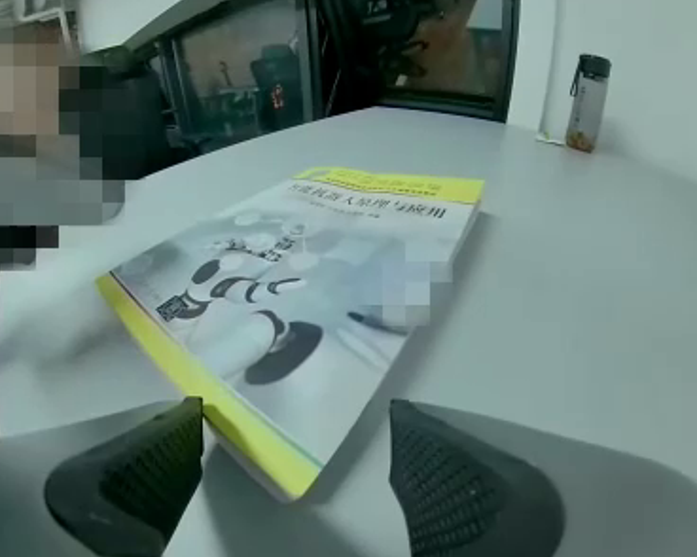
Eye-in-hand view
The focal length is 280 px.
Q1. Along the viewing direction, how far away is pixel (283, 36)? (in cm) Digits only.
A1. 125.3

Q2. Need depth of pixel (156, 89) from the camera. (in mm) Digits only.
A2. 1037

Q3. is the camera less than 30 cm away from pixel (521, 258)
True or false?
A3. true

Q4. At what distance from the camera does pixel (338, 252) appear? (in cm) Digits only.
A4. 14.6

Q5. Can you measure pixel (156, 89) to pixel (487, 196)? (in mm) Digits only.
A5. 1542

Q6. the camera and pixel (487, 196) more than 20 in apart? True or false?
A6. false

